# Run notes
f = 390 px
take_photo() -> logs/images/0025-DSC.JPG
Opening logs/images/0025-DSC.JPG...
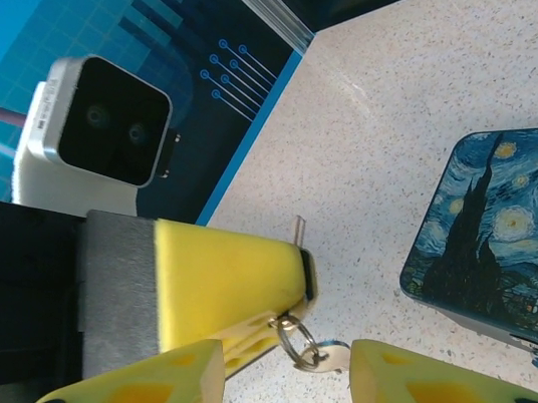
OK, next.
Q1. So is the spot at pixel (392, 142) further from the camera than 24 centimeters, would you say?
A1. Yep

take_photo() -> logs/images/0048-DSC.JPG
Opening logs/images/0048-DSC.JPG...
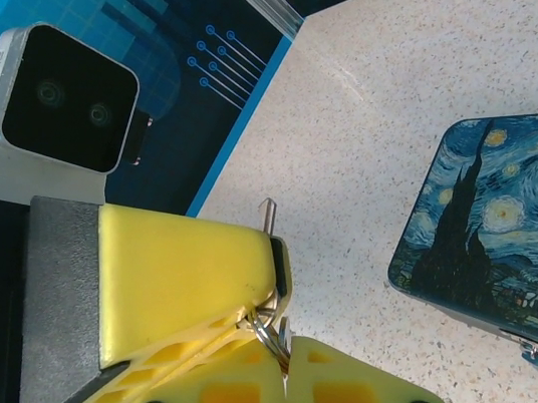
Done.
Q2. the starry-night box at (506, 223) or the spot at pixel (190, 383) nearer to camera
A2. The spot at pixel (190, 383)

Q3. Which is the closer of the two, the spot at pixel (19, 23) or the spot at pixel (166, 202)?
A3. The spot at pixel (19, 23)

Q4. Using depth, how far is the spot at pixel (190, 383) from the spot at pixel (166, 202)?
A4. 73.8 centimeters

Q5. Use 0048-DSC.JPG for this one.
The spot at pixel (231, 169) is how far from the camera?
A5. 71.1 centimeters

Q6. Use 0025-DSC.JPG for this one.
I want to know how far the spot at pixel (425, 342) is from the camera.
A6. 30.8 centimeters

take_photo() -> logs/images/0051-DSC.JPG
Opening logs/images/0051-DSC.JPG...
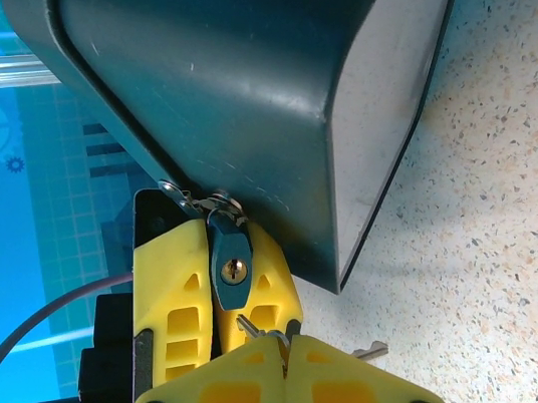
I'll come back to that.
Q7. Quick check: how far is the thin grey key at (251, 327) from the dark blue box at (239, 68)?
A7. 8.9 centimeters

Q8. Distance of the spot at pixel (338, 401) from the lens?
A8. 6.9 centimeters

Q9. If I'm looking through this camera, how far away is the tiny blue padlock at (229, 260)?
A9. 12.0 centimeters

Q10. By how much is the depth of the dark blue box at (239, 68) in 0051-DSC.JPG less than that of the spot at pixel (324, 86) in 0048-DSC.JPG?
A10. 52.6 centimeters

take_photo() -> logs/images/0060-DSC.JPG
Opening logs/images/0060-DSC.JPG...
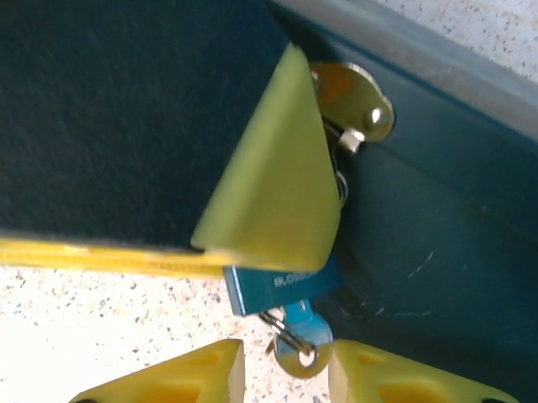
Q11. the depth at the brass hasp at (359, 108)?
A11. 7.9 centimeters

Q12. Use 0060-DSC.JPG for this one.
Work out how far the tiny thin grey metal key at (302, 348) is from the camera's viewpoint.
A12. 8.4 centimeters

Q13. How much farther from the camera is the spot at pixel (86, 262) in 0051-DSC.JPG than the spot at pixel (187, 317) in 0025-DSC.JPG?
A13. 63.5 centimeters

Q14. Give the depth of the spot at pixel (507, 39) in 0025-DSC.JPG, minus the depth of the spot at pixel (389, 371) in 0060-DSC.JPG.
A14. 33.0 centimeters

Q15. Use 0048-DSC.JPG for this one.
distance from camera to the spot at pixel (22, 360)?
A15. 9.5 centimeters

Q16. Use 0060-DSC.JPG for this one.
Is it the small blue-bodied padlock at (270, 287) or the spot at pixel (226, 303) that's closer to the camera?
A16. The small blue-bodied padlock at (270, 287)

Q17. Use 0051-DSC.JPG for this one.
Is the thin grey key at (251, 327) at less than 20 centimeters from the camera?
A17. Yep

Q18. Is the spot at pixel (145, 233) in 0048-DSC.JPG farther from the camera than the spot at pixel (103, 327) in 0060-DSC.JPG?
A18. Nope

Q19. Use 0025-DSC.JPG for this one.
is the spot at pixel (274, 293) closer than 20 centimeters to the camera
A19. Yep

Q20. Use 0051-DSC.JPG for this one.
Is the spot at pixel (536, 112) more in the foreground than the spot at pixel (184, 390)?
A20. Nope

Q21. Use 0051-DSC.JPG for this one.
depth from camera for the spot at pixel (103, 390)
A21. 15.9 centimeters

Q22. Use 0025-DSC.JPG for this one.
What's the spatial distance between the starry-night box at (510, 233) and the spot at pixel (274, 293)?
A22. 18.7 centimeters

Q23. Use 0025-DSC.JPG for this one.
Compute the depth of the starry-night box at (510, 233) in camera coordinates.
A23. 22.3 centimeters

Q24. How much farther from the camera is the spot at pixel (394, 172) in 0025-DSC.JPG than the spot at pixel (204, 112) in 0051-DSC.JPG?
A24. 34.8 centimeters

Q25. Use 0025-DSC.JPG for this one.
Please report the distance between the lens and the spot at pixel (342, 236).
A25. 44.3 centimeters

